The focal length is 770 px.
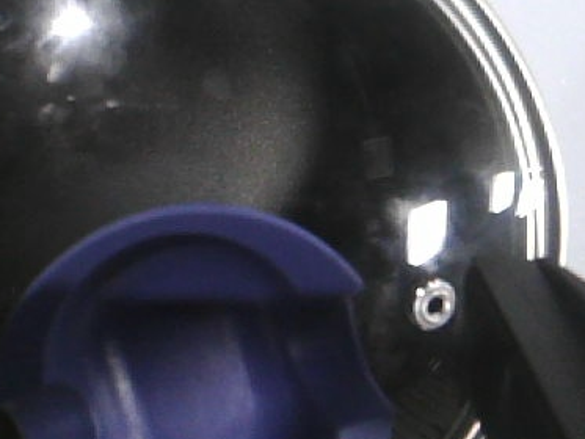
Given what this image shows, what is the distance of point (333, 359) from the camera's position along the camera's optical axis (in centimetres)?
11.3

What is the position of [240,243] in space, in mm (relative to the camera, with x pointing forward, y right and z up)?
(105, -7, -3)

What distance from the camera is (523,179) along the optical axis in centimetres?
16.7

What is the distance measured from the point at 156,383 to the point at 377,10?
105 mm

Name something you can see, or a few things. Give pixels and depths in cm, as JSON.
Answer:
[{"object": "knob", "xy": [195, 389], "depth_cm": 11.1}]

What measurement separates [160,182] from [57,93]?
0.038 metres

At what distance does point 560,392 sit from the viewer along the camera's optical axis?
0.093 meters

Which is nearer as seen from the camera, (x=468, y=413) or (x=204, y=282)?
(x=204, y=282)

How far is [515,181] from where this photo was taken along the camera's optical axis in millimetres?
169

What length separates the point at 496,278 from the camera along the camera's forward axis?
0.367ft

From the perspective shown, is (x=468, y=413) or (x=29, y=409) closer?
(x=29, y=409)

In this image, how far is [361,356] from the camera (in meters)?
0.114

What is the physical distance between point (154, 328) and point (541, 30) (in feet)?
0.618

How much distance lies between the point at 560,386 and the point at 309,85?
13.4 cm

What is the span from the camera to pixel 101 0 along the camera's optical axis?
0.187 m

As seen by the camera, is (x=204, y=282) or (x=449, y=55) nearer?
(x=204, y=282)

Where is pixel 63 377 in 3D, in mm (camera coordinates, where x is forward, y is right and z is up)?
(103, -30, -21)

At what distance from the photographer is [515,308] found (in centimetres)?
10.6
